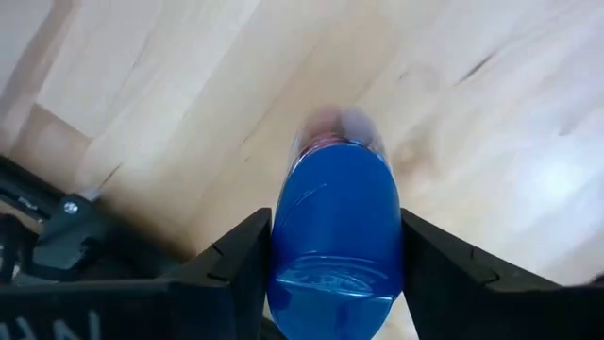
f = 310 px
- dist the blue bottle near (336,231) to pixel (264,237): 2.2 centimeters
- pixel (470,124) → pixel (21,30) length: 33.3 centimeters
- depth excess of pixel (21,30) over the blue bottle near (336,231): 13.0 centimeters
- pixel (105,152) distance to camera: 24.5 centimeters
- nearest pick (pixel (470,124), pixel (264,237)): Pixel (264,237)
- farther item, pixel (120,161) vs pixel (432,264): Pixel (120,161)
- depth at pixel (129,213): 26.6 centimeters
